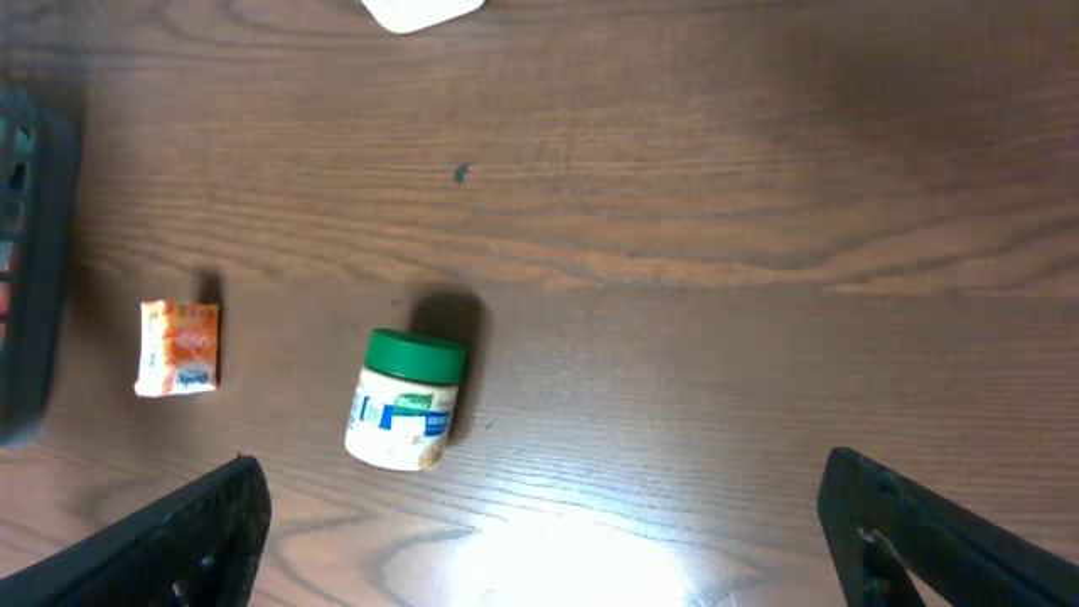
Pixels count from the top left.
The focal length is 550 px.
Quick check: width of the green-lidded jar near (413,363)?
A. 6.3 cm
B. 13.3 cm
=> A. 6.3 cm
